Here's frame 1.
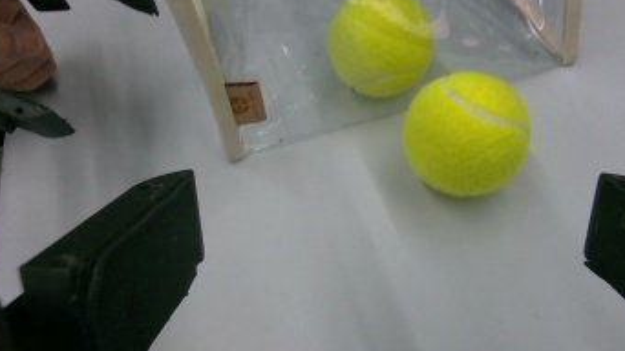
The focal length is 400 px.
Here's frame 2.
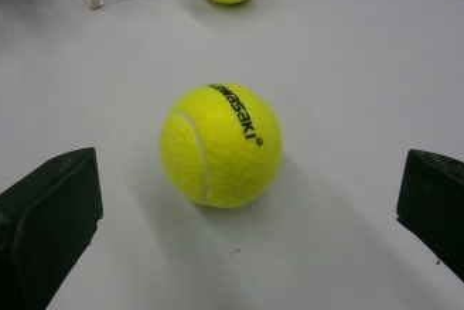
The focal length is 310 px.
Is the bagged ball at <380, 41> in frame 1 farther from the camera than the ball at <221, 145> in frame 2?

yes

